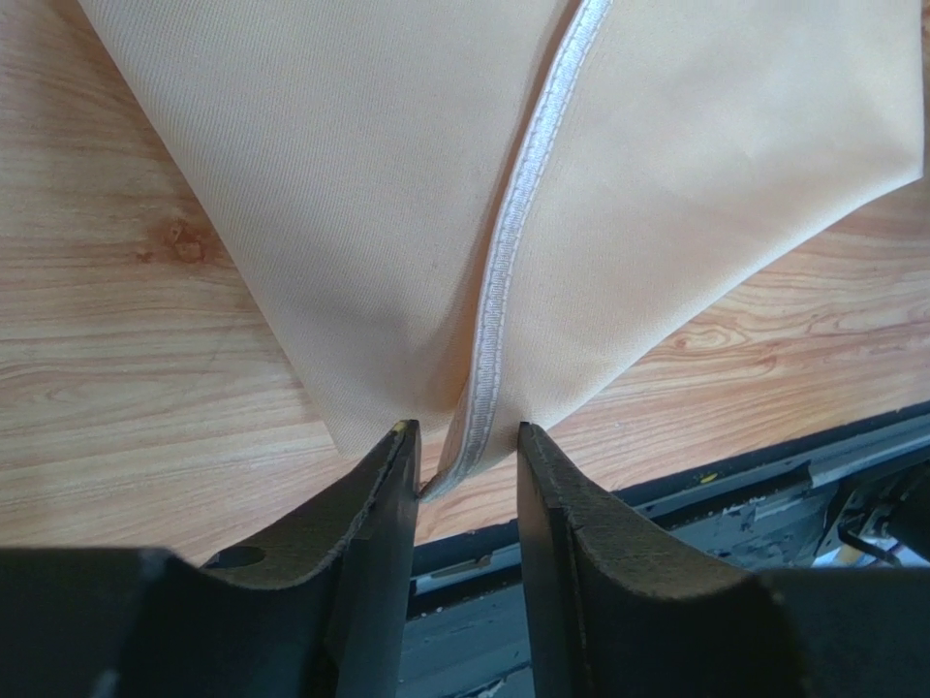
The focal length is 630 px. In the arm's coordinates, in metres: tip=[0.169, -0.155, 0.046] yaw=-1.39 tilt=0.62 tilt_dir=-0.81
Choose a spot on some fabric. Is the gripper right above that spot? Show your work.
Fabric: at (348, 112)
Going straight down, the gripper lands at: (452, 418)
Offset right in the image ~ -0.010 m
Offset up in the image ~ 0.068 m
Image right, in the arm's axes = (cos(yaw), sin(yaw)) = (cos(-1.39), sin(-1.39)) = (0.180, -0.984)
Image up, in the arm's axes = (-sin(yaw), cos(yaw)) = (0.984, 0.180)
Move = offset right * image right + offset up * image up = -0.010 * (0.180, -0.984) + 0.068 * (0.984, 0.180) = (0.065, 0.022) m
Target = tip + move = (0.169, -0.155) + (0.065, 0.022) = (0.234, -0.133) m
Length of the move = sqrt(0.065**2 + 0.022**2) = 0.069 m
Lined up (within 0.02 m)? 0.069 >= 0.02, so no
